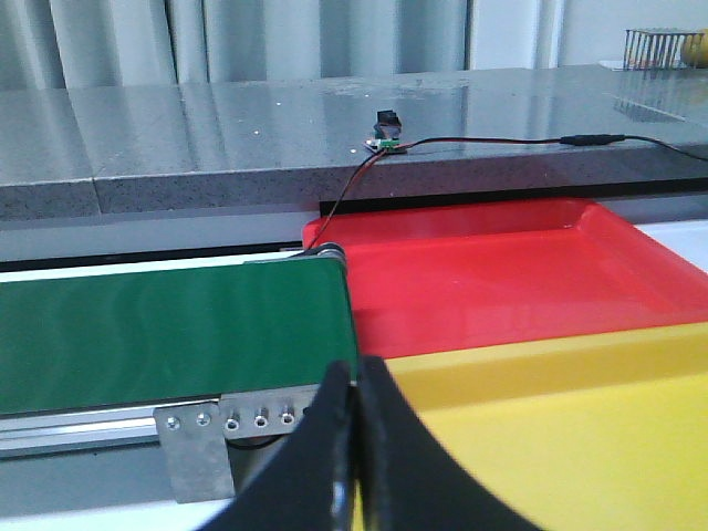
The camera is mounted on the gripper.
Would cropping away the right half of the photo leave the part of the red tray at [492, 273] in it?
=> no
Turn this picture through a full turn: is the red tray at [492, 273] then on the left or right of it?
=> right
